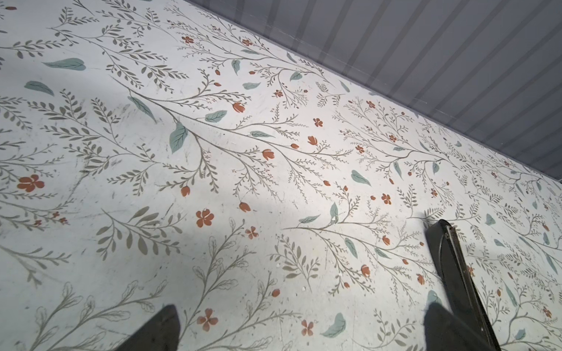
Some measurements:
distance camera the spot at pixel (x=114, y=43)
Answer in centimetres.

About 31 centimetres from the camera.

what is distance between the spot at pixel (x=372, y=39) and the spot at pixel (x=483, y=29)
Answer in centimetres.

My estimate is 19 centimetres.

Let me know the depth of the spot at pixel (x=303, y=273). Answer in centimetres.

The depth is 24 centimetres.

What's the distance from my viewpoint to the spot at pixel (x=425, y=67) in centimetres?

Roughly 47 centimetres from the viewpoint.

